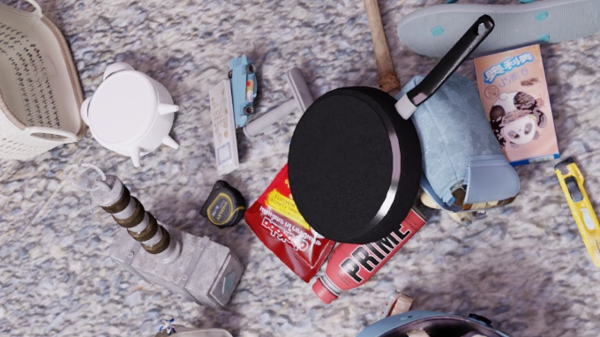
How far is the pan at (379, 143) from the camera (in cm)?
99.0
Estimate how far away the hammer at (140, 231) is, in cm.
105.2
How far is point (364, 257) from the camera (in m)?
1.05
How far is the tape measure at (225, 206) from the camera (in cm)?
117.8
